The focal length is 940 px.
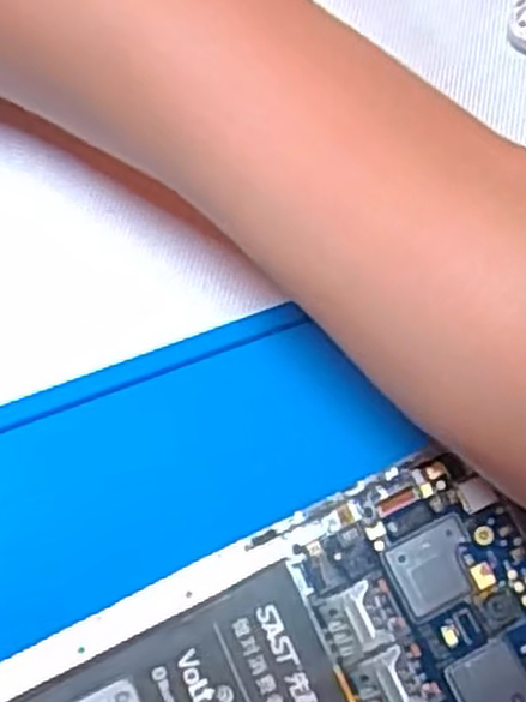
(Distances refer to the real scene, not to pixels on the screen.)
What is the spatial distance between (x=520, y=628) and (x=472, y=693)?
16 mm

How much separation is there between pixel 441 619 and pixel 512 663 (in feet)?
0.052

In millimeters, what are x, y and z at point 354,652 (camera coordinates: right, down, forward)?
(18, 59, 187)

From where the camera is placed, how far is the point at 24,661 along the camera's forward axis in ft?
0.634

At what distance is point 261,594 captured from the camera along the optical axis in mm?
194

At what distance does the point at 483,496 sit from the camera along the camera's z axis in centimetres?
19.4

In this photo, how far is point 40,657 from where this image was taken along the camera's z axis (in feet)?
0.634

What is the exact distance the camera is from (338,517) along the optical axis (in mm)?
195

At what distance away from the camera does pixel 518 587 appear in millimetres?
189

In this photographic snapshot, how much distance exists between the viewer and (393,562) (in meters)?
0.191

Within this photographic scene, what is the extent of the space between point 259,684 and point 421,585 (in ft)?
0.123

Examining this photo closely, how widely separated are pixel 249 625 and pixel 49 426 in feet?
0.205

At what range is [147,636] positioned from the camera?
193 millimetres

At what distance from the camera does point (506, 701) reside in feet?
0.598

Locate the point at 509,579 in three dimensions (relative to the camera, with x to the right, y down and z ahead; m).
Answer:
(0.050, 0.046, 0.189)

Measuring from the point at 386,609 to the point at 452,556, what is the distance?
0.056 ft

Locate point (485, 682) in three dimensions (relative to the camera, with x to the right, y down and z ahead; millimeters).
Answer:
(44, 64, 183)
